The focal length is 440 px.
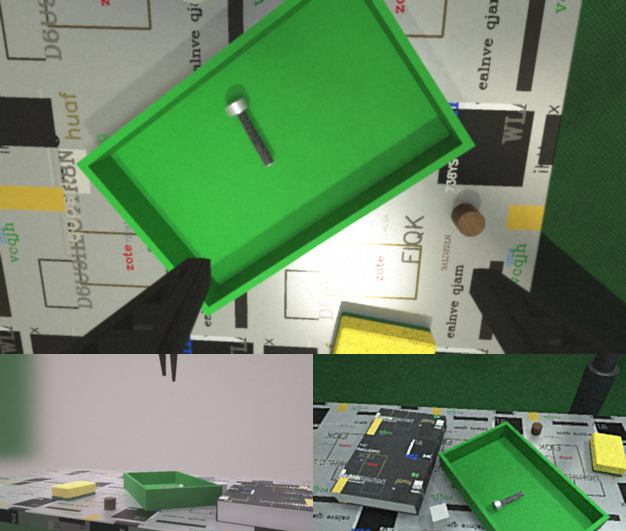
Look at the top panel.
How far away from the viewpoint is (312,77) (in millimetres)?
365

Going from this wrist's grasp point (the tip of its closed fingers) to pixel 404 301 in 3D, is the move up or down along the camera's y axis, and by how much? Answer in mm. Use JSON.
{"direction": "down", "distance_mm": 95}

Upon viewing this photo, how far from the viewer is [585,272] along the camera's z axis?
0.670 metres

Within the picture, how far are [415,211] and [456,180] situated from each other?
0.046 metres

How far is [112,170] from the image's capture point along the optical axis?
37.9 cm

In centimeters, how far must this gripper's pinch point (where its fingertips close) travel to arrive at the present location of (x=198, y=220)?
31.6

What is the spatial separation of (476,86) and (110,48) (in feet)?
1.008

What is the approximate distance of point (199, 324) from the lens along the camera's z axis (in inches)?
17.21

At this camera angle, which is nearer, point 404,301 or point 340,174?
point 340,174

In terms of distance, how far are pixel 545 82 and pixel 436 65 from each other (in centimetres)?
9.1

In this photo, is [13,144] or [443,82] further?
[13,144]

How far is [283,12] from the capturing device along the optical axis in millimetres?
316

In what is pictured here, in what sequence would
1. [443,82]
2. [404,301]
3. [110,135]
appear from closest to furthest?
[443,82] < [110,135] < [404,301]

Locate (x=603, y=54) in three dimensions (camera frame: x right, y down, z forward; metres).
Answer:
(0.809, -0.342, 1.227)

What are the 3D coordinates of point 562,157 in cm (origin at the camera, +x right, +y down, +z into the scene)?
(74.0, -6.0, 130.9)

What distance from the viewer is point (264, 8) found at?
355mm

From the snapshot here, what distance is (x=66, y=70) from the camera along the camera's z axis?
37.5 centimetres

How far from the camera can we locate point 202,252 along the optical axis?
412 millimetres

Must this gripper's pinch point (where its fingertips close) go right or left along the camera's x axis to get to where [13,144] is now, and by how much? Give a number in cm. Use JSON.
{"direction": "left", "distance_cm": 27.5}

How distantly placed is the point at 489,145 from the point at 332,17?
0.171m

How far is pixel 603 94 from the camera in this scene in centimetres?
125.6

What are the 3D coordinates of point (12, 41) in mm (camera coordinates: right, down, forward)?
(-253, -114, 370)

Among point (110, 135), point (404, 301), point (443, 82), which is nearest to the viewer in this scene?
point (443, 82)

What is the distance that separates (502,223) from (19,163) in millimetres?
439

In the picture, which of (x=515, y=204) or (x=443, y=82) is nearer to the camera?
(x=443, y=82)

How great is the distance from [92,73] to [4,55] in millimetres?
76

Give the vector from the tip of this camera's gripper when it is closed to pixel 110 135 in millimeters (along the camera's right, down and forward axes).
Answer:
(-186, -61, 280)
